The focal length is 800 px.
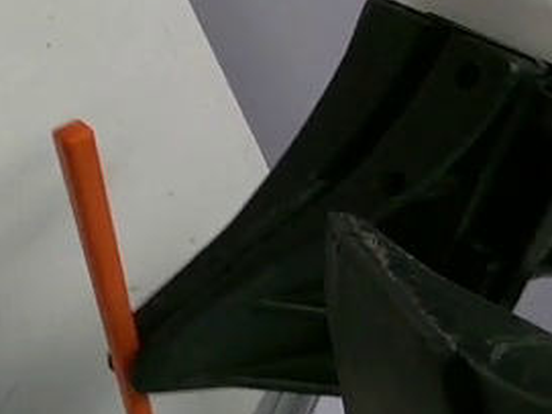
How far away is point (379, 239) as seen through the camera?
12.9 centimetres

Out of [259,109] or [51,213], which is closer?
[51,213]

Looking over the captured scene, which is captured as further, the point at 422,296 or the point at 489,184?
the point at 489,184

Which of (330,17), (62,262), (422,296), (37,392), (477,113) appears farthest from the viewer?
(330,17)

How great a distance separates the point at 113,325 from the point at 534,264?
11.6cm

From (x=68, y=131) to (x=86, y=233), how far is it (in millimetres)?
24

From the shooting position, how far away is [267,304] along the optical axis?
205mm

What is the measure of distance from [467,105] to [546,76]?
0.02 meters

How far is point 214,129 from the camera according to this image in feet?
2.09

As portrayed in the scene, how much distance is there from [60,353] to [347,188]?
27.8cm

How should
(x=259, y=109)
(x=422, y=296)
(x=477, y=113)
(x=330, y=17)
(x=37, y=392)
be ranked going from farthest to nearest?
(x=259, y=109), (x=330, y=17), (x=37, y=392), (x=477, y=113), (x=422, y=296)

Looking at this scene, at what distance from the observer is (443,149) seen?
0.668 feet

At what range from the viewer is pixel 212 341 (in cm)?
20.1

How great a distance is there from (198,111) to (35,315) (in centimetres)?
24.6

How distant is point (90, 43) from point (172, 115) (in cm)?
9.1

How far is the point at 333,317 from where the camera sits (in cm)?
14.1

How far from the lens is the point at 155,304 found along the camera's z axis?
7.81 inches

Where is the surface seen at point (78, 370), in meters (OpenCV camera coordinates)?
(-0.111, 0.091, 0.446)

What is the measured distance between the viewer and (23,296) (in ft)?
1.38

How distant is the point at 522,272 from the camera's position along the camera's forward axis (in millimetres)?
223

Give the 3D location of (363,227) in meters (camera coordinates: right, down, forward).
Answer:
(0.014, 0.003, 0.136)

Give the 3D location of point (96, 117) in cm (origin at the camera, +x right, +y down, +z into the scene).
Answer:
(-11.7, -5.8, 50.9)

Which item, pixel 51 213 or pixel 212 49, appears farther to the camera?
pixel 212 49
